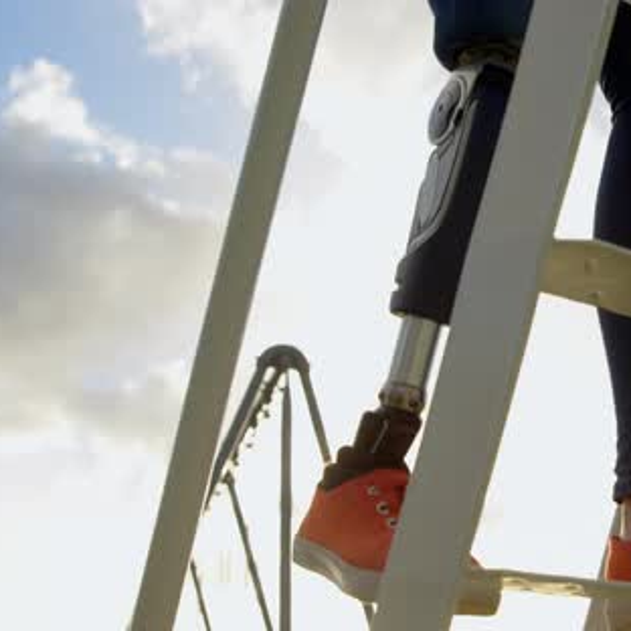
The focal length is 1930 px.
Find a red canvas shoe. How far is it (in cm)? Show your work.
Position in the image: (365, 538)
Opposite edges: (310, 506), (498, 607)
Size in the image = √((498 - 310)² + (607 - 506)²) = 213 px
True size ≈ 22.0 cm
Depth = focal length × true size / size in the image = 1930 × 22.0 / 213 = 199.3 cm
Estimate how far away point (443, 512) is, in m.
1.784
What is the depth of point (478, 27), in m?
2.018
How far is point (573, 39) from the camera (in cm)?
184.8
